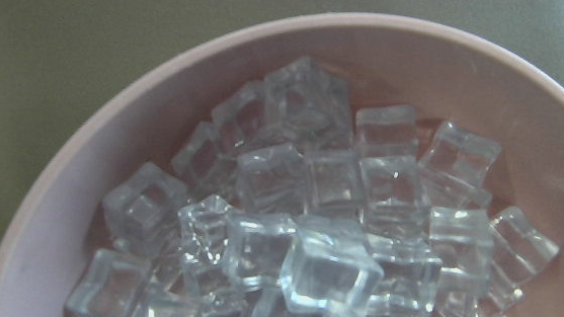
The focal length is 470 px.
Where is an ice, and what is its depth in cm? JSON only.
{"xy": [270, 184], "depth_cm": 17.3}
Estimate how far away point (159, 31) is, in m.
0.21
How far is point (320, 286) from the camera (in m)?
0.15
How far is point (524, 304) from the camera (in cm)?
18.7
